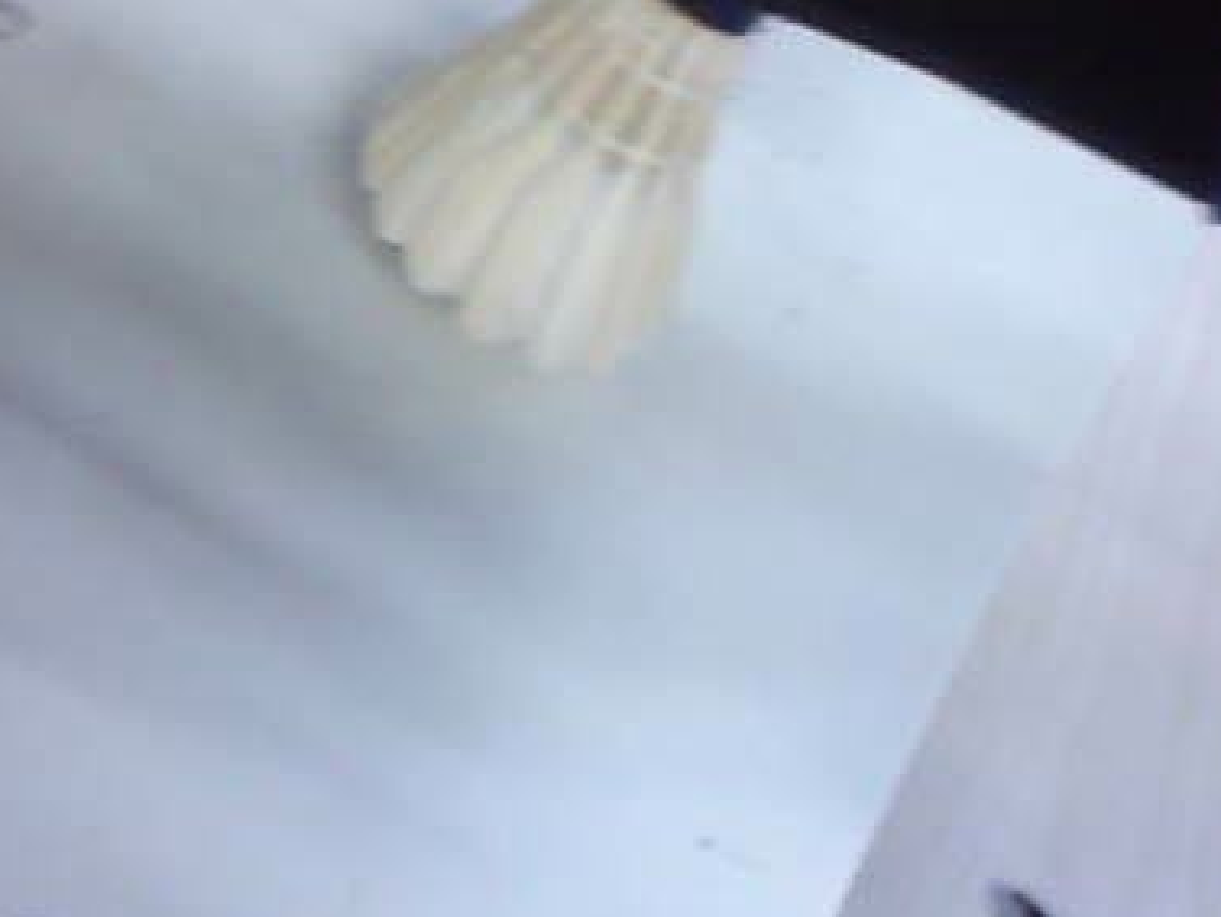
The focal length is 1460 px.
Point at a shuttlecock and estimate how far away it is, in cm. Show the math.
Pixel: (529, 166)
Edge pixels: (440, 65), (687, 249)
Apparent size = sqrt((687 - 440)^2 + (249 - 65)^2) = 308 px
Physical size ≈ 5.6 cm
Depth = focal length * physical size / apparent size = 1460 * 5.6 / 308 = 26.5 cm
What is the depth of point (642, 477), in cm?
27.1
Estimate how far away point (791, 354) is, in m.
0.301
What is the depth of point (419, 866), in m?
0.220
